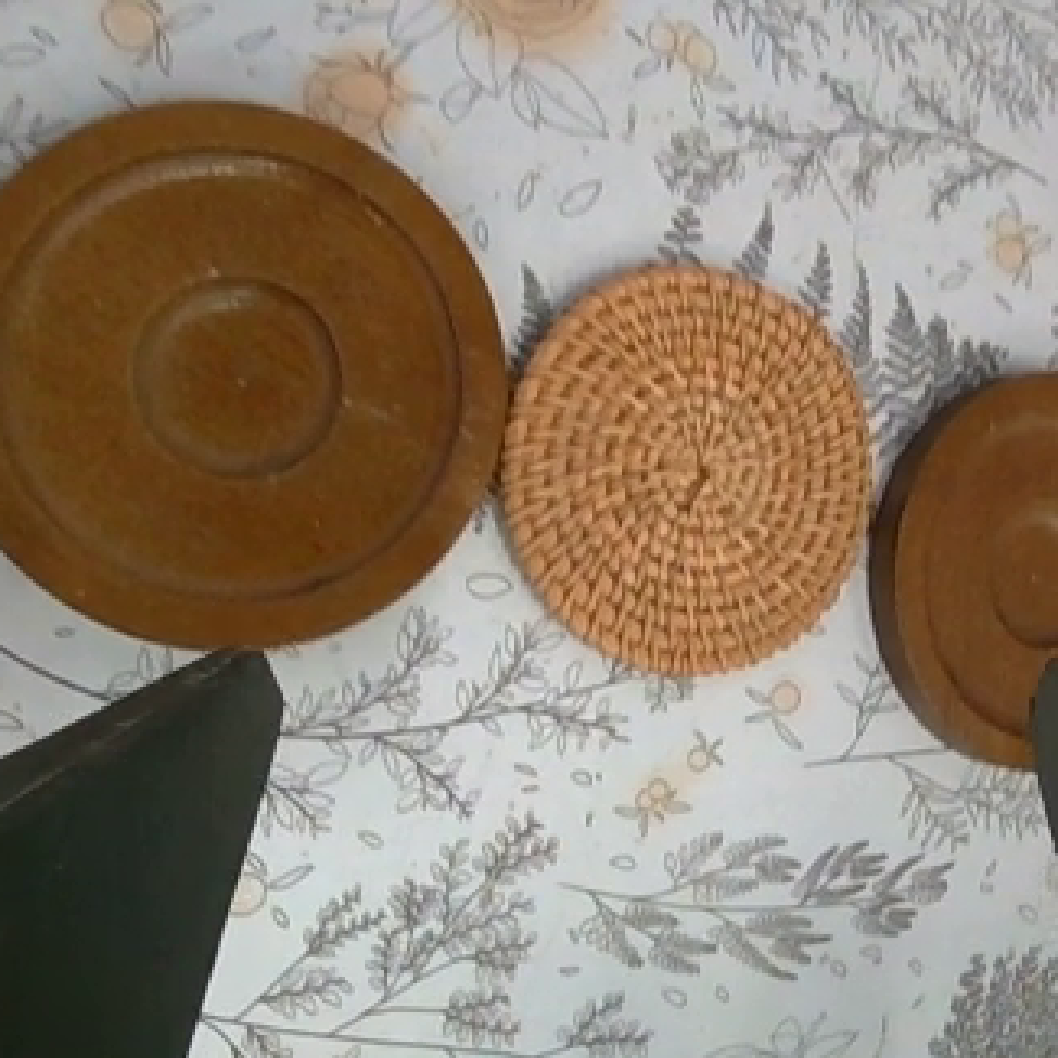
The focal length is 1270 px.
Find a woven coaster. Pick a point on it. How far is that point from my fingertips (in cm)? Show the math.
Where the fingertips would meet: at (649, 677), depth ~ 14.9 cm
Woven coaster: at (685, 460), depth ~ 29.9 cm
Ahead = object depth - fingertip depth = 29.9 - 14.9 = 15.0 cm
Right of the fingertips ~ 0.5 cm
Down from the fingertips ~ -3.2 cm
Distance = sqrt(ahead**2 + right**2 + down**2) = sqrt(15.0**2 + 0.5**2 + (-3.2)**2) = 15.3 cm
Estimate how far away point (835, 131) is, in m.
0.325
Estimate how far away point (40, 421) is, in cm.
23.5
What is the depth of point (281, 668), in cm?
26.3
